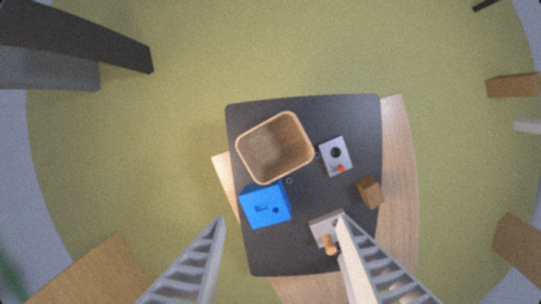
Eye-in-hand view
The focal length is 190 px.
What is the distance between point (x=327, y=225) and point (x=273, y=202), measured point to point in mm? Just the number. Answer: 187
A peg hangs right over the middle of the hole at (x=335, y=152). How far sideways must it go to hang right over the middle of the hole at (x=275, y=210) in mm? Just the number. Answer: 199
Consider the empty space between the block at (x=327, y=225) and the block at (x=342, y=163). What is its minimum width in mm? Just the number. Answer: 112
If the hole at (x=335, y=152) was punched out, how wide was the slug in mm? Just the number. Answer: 30
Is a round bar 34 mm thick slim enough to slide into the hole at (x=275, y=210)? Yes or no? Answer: no
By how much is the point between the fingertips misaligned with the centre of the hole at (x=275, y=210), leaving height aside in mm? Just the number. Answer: 153
